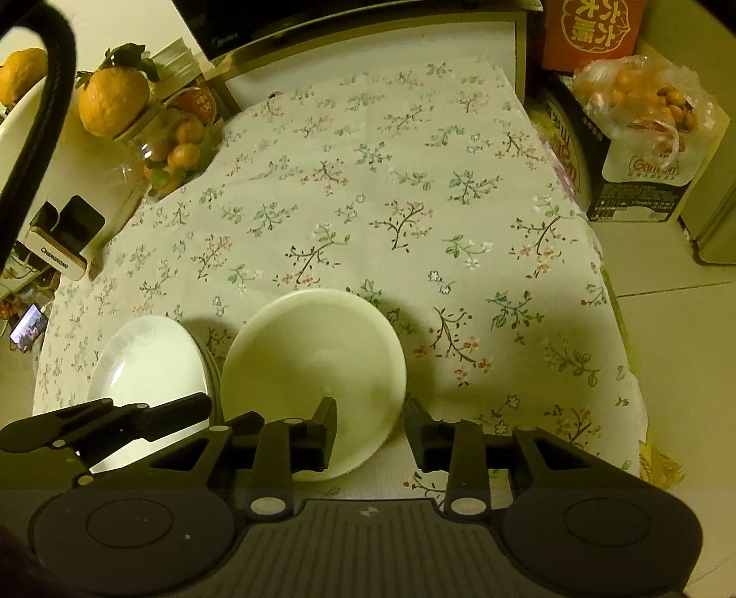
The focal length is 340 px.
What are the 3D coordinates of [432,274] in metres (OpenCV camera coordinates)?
(0.049, -0.039, 0.263)

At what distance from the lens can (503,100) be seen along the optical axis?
0.326m

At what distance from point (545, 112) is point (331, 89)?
1.599 feet

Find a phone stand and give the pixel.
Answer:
(64, 243)

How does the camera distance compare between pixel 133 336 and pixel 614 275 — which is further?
pixel 614 275

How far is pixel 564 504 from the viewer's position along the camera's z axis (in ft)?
0.167

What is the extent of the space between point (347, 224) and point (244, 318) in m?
0.125

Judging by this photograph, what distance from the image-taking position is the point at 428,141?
0.322 metres

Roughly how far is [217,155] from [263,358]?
0.366 m

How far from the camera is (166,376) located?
0.260m

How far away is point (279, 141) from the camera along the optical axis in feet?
1.263

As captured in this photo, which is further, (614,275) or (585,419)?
(614,275)

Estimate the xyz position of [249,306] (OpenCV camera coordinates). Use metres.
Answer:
(-0.108, -0.016, 0.291)

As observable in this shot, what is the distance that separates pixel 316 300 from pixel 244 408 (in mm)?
74

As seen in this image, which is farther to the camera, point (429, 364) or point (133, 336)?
point (133, 336)

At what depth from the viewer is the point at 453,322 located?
0.243 metres

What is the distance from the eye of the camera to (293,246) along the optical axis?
307 millimetres

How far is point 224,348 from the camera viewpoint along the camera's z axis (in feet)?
0.919
